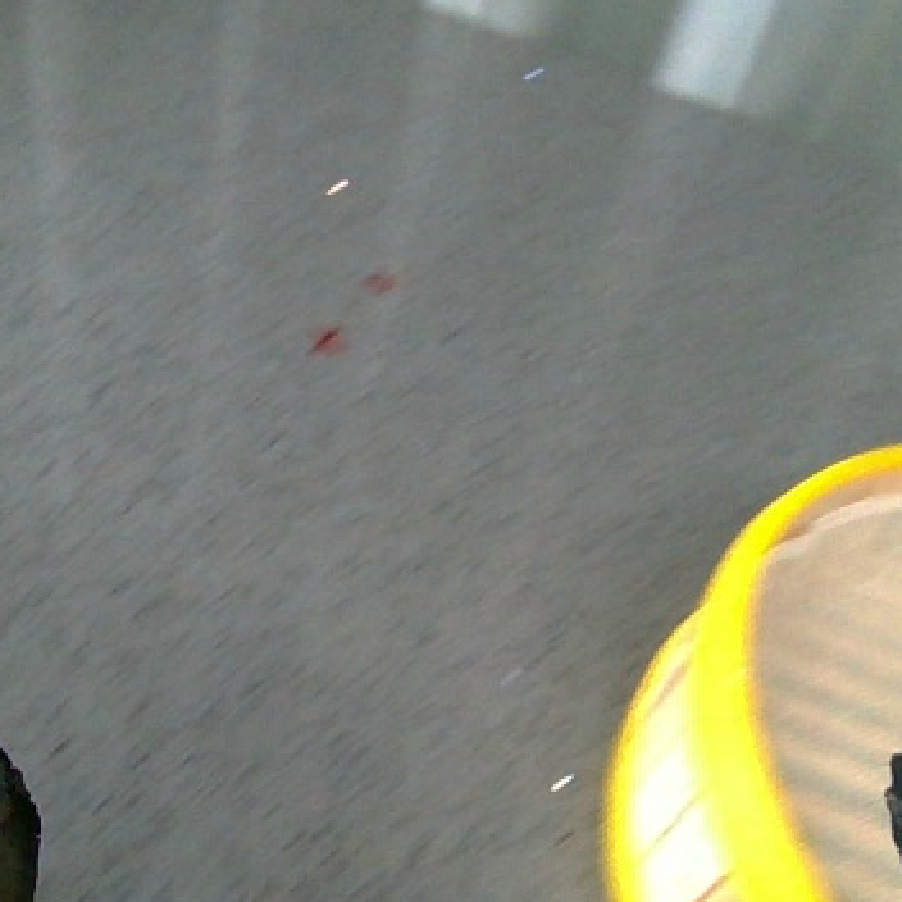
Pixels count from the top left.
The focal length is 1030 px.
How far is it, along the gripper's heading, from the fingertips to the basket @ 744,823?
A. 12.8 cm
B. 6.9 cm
B.
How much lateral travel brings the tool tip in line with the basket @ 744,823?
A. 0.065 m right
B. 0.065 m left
A.
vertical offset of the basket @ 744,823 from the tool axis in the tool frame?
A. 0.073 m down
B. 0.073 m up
A.
